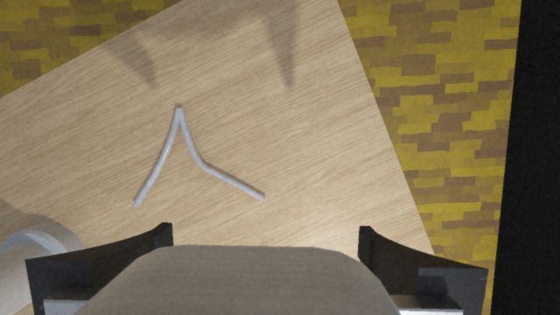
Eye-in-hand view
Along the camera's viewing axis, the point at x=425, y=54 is 206 millimetres out.
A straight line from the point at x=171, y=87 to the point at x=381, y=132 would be 236 millimetres long.
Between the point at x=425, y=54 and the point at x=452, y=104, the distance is 61 millimetres.
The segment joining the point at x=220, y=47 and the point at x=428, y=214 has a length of 298 millimetres.
